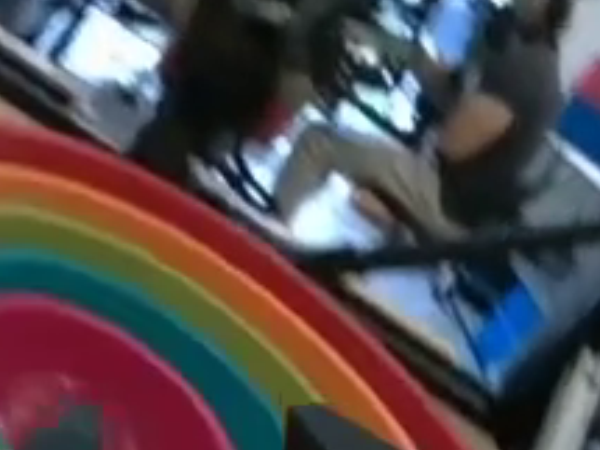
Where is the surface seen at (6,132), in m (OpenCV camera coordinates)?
(-0.117, -0.037, 0.349)

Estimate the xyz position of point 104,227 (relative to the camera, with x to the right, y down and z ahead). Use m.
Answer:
(-0.084, 0.001, 0.380)

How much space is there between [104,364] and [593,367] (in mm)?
521

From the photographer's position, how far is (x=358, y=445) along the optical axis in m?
0.095

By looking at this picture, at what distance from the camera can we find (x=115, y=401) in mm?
345

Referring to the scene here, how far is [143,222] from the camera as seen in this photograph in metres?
0.392

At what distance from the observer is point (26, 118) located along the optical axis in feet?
2.407

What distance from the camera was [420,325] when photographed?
34.67 inches

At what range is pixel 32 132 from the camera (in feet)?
1.196

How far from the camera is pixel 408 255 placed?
31.04 inches

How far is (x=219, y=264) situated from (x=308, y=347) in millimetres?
54

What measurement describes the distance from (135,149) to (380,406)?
1.313 ft

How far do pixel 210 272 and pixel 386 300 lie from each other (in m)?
0.502

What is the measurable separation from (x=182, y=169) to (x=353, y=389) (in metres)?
0.371

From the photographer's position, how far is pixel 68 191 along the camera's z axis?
368 mm

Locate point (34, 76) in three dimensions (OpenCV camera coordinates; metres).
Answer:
(-0.237, -0.133, 0.790)

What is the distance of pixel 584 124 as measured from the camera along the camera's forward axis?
162.67 inches
